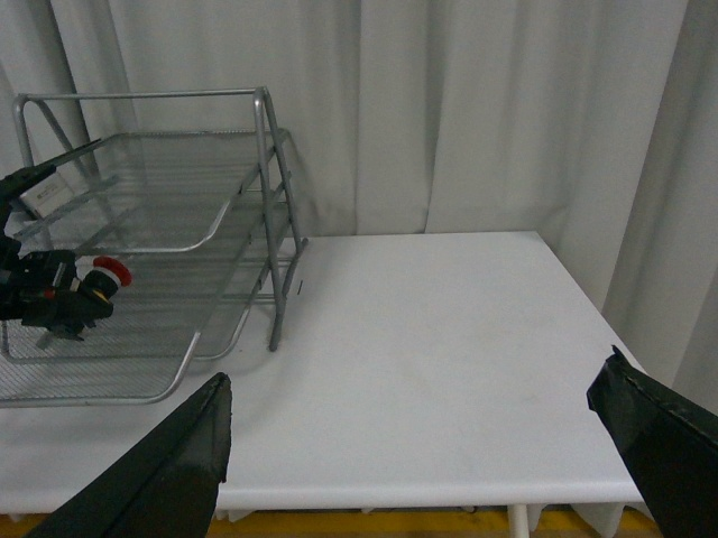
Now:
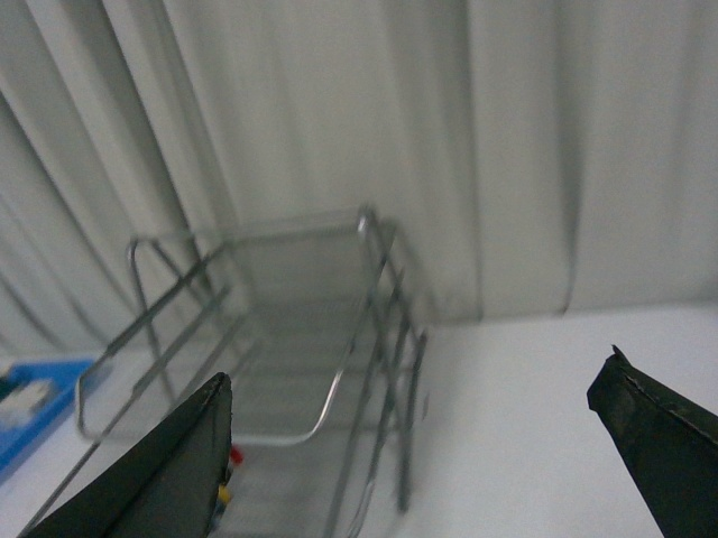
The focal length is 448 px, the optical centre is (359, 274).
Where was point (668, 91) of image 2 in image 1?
[506, 42]
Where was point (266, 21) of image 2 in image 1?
out of view
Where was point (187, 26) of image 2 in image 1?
out of view
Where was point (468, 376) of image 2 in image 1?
[338, 268]
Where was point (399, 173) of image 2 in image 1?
[295, 77]
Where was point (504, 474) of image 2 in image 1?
[358, 329]
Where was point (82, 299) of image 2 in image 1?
out of view
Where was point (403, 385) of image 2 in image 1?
[281, 271]
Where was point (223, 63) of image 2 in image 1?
out of view
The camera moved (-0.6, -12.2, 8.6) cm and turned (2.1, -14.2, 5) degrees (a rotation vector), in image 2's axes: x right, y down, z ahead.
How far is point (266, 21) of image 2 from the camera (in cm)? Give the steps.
Match in image 1: out of view, so can't triangulate
Depth by eye ≈ 46.3 cm
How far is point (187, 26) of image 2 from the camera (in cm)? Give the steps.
Match in image 1: out of view, so can't triangulate
Depth by eye ≈ 47.7 cm
